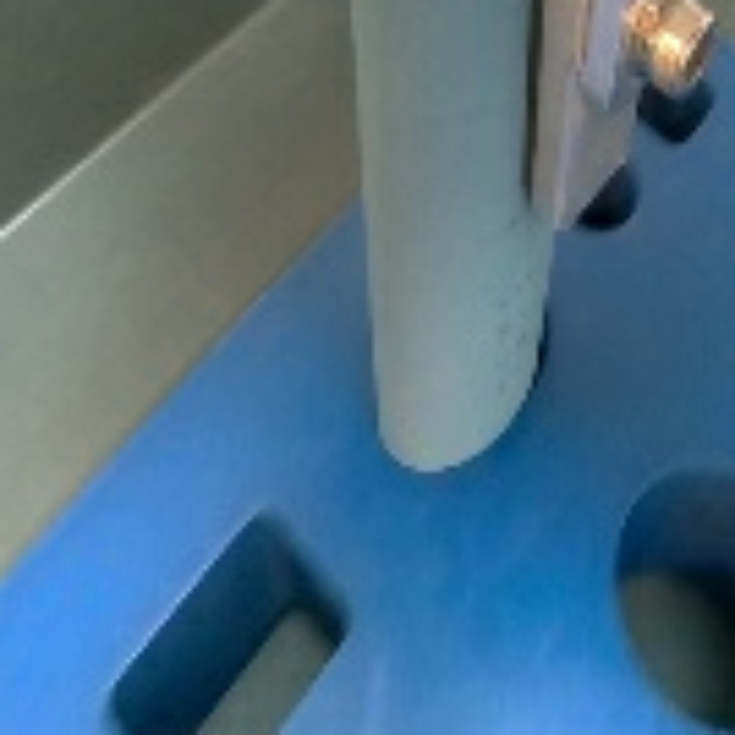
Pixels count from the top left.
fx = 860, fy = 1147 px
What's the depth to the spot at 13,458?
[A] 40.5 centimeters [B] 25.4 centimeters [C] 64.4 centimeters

[B]

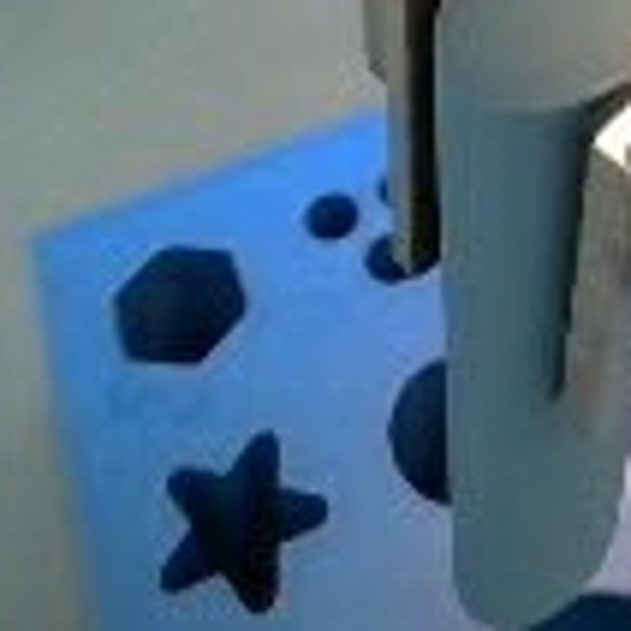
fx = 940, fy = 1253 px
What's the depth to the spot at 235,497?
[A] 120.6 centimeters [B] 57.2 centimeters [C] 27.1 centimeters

[C]

